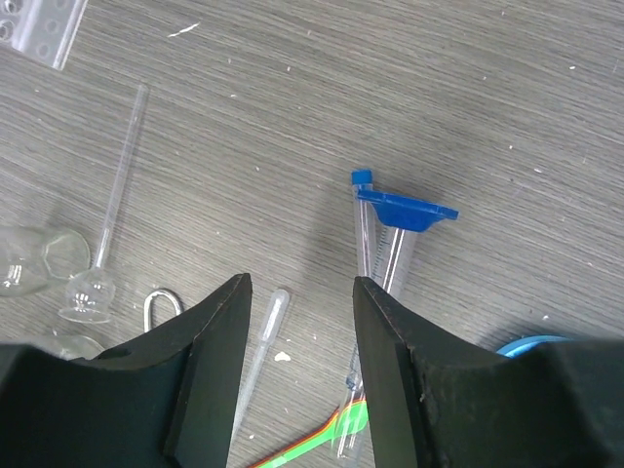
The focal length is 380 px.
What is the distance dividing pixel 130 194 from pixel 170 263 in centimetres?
6.0

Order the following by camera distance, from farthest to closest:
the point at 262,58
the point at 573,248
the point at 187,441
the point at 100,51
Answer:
the point at 100,51 > the point at 262,58 > the point at 573,248 > the point at 187,441

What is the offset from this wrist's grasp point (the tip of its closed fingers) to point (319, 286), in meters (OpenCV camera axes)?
(0.011, 0.014, 0.110)

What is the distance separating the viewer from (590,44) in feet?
0.745

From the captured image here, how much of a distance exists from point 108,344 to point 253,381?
116mm

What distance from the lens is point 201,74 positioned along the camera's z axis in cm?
27.0

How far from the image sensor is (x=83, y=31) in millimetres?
285

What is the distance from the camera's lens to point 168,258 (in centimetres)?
27.8

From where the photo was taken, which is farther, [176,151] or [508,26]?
[176,151]

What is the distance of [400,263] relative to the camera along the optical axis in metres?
0.250

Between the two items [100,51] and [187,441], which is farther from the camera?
[100,51]

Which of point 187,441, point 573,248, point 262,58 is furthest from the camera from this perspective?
point 262,58

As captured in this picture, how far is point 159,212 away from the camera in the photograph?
278mm

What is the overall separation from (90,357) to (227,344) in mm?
236

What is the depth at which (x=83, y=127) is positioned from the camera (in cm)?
28.7

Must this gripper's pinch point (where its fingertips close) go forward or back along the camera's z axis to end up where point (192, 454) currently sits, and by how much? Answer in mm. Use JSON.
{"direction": "back", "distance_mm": 70}

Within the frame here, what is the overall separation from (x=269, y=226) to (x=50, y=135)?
7.41 inches

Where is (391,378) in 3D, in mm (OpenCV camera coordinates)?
(18, 30, 83)

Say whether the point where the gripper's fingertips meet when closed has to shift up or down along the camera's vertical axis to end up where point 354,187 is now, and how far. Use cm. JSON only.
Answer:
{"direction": "up", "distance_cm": 5.0}

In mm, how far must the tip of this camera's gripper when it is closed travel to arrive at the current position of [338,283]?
111

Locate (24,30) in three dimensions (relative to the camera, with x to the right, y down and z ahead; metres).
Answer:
(-0.217, -0.160, 0.292)

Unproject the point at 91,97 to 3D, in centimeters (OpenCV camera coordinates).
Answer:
(-16.2, -10.6, 28.5)

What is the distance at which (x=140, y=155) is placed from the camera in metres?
0.279

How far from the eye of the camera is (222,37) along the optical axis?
26.6 cm

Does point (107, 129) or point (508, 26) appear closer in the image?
point (508, 26)

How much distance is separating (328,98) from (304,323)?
15.2 cm

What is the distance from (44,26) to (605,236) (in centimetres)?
41.7
